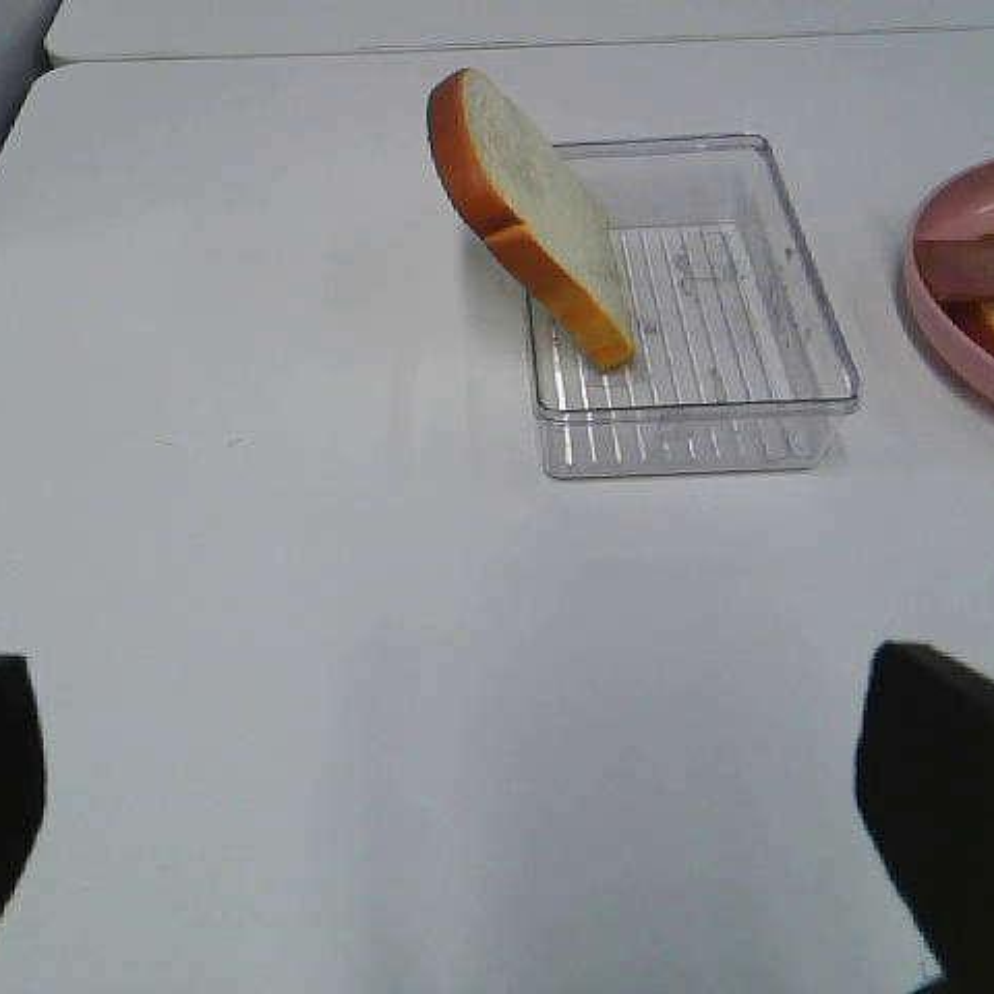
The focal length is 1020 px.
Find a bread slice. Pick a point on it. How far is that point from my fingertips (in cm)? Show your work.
Where the fingertips would meet: pixel (449, 720), depth ≈ 12.1 cm
Bread slice: pixel (506, 177), depth ≈ 43.5 cm
Forward = object depth − fingertip depth = 43.5 − 12.1 = 31.4 cm
Right of the fingertips ≈ 2.4 cm
Down from the fingertips ≈ -14.9 cm
Total distance = √(forward² + right² + down²) = √(31.4² + 2.4² + (-14.9)²) = 34.8 cm
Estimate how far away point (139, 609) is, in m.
0.42
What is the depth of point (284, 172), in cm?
61.3
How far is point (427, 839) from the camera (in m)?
0.35
